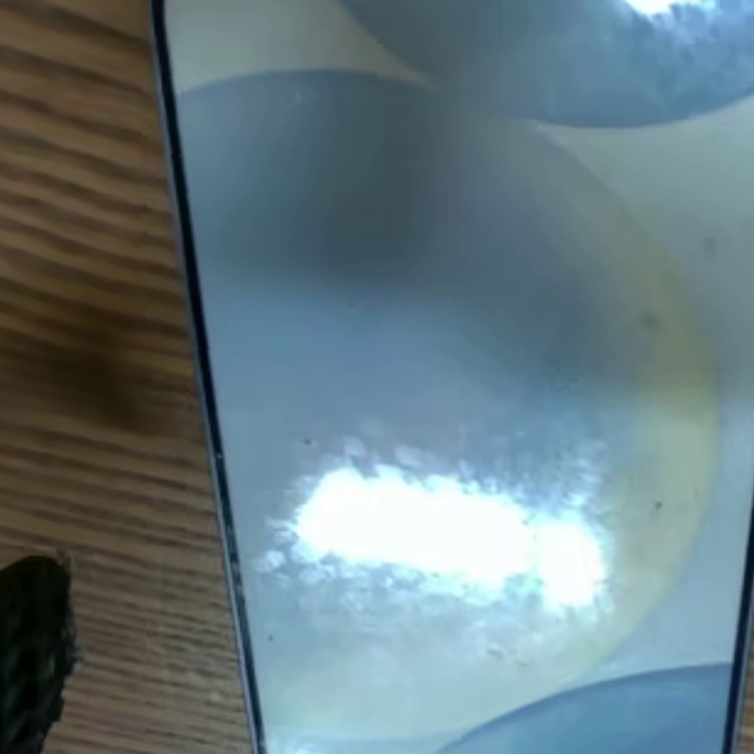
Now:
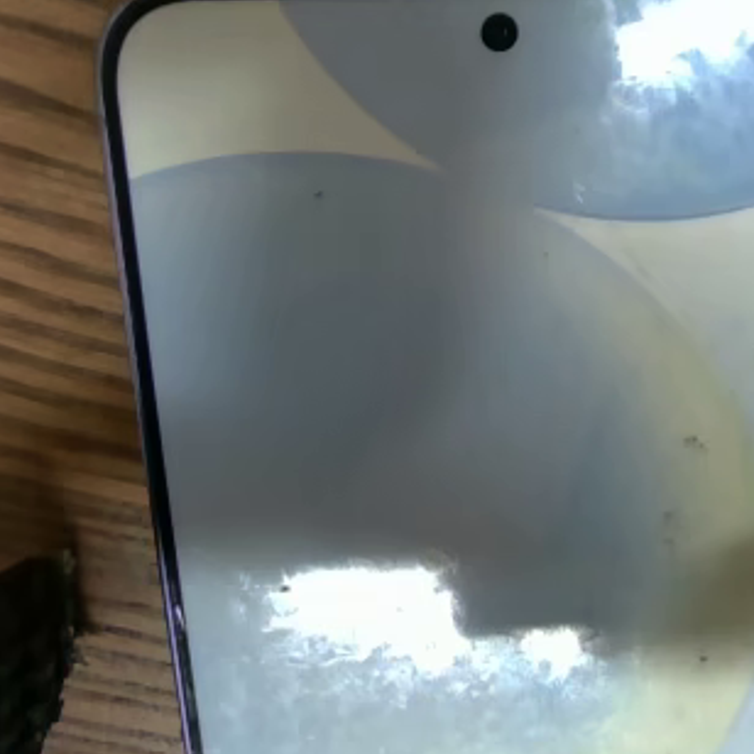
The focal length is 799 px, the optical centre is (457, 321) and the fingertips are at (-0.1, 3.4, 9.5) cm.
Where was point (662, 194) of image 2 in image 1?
[620, 105]
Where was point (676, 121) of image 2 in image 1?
[633, 42]
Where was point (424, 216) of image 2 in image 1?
[421, 126]
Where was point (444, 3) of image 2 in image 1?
out of view
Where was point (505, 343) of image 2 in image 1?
[489, 236]
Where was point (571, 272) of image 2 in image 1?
[545, 175]
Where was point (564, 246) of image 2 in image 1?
[538, 151]
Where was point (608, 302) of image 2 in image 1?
[575, 199]
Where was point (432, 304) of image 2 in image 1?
[428, 203]
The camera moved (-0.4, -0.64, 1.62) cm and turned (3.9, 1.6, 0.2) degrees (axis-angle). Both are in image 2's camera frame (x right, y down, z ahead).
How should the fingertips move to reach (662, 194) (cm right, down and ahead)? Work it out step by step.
Match in image 1: (620, 105)
Lens distortion: small
Corrected for the turn = (620, 105) rotated by (-3.9, -1.6, -0.2) degrees = (594, 163)
Shift in x = 594 - 662 = -68 px
Pixels from centre = 594 - 457 = 137 px
Depth = (focal length * move right - pixels from centre * move ahead) / shift = (799 * (-0.4) - 137 * 1.62) / (-68) = (-319.6 - 221.94) / (-68) = -541.54 / (-68) = 8.0 cm
Right of the camera = (x - centre x) * depth / focal length = (662 - 457) * 8.0 / 799 = 2.1 cm
Down from the camera = (y - centre y) * depth / focal length = (194 - 321) * 8.0 / 799 = -1.3 cm
Offset = (right, down, depth) - fingertips = (2.1, -1.3, 8.0) - (-0.1, 3.4, 9.5) = (2.2, -4.7, -1.5) cm
Between the fingers? no
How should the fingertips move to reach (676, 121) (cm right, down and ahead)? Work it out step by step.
Match in image 1: (633, 42)
Lens distortion: small
Corrected for the turn = (633, 42) rotated by (-3.9, -1.6, -0.2) degrees = (605, 103)
Shift in x = 605 - 676 = -71 px
Pixels from centre = 605 - 457 = 148 px
Depth = (focal length * move right - pixels from centre * move ahead) / shift = (799 * (-0.4) - 148 * 1.62) / (-71) = (-319.6 - 239.76) / (-71) = -559.36 / (-71) = 7.9 cm
Right of the camera = (x - centre x) * depth / focal length = (676 - 457) * 7.9 / 799 = 2.2 cm
Down from the camera = (y - centre y) * depth / focal length = (121 - 321) * 7.9 / 799 = -2.0 cm
Offset = (right, down, depth) - fingertips = (2.2, -2.0, 7.9) - (-0.1, 3.4, 9.5) = (2.3, -5.4, -1.6) cm
Between the fingers? no
